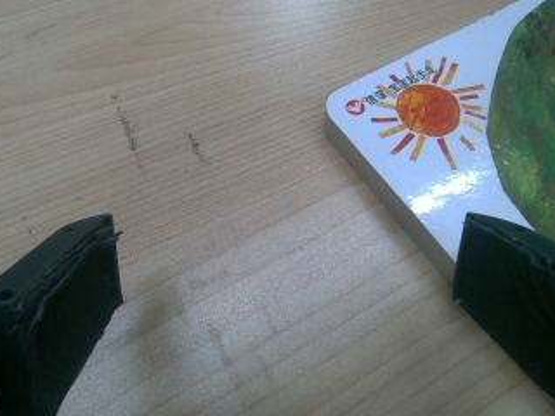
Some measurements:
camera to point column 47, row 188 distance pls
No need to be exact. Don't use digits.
thirteen centimetres

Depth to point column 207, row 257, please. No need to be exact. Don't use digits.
twelve centimetres

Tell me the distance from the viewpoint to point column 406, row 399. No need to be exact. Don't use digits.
eleven centimetres

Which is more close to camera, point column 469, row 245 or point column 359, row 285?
point column 469, row 245

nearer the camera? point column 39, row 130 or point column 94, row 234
point column 94, row 234

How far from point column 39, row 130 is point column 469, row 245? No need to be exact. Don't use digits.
fifteen centimetres

